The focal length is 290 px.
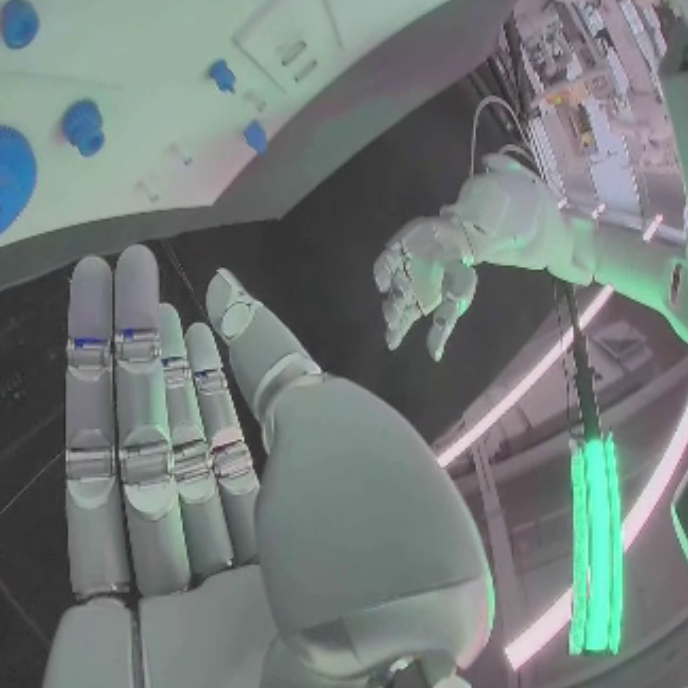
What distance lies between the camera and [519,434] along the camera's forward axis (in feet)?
10.419

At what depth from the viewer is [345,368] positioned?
116.6 centimetres

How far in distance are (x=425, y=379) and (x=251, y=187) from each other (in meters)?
1.033

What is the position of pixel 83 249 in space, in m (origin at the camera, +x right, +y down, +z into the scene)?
(-0.237, -0.082, 0.192)

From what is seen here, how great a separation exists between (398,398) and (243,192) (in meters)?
0.998

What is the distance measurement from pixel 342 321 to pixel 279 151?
0.759 m

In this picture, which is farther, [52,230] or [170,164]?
[170,164]

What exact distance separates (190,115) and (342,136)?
0.400 metres

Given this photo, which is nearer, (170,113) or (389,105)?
(170,113)

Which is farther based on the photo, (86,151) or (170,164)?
(170,164)

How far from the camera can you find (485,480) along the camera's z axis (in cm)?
237.7

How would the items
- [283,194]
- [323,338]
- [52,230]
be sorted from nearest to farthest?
[52,230], [283,194], [323,338]

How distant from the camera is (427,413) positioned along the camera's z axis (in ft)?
4.295

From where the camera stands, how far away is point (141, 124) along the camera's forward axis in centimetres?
14.8

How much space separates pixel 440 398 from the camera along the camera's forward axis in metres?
1.311

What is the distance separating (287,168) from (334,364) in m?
0.749

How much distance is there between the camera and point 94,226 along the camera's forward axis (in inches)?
7.25

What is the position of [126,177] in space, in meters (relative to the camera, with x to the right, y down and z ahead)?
(-0.168, -0.117, 0.176)

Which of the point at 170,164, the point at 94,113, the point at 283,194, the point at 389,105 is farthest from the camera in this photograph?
the point at 283,194

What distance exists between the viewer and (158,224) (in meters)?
0.287

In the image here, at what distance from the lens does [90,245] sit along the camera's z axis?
198 millimetres

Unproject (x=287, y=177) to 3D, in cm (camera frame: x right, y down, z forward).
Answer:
(-9.9, -26.1, 52.0)
